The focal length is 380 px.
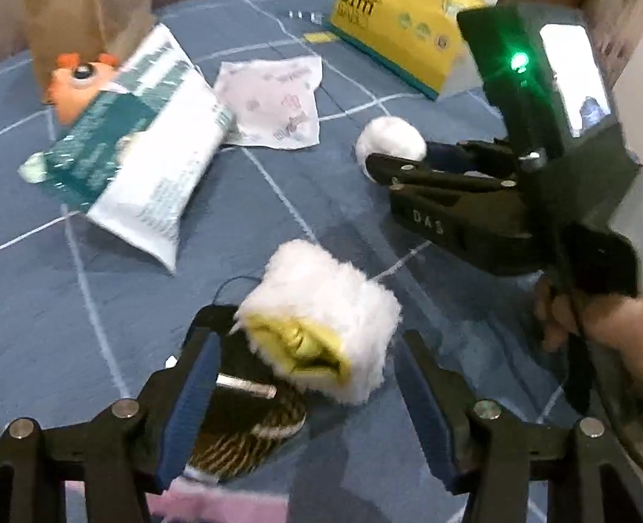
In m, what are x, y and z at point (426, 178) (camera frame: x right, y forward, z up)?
(0.054, 0.182, 0.042)

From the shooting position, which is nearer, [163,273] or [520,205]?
[520,205]

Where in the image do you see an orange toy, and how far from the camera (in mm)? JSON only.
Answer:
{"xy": [78, 88], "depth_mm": 155}

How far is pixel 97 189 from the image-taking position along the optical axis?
141 mm

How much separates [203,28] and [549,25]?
33.7 cm

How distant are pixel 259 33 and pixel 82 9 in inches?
7.47

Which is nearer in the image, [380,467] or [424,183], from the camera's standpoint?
[380,467]

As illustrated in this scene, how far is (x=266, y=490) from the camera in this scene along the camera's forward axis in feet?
0.441

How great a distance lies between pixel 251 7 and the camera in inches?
14.05

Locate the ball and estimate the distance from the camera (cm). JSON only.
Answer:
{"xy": [389, 140], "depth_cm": 22.4}

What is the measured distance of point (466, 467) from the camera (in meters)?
0.065

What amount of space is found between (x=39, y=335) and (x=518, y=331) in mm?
260

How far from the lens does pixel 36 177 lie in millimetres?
121

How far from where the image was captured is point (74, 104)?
0.514 feet

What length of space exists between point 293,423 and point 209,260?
0.307ft

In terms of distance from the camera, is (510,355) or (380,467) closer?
(380,467)

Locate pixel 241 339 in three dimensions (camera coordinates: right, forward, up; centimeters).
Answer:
(-3.4, 15.5, -3.3)

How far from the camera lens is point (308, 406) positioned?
156mm

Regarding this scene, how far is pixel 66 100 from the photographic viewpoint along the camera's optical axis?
155 mm
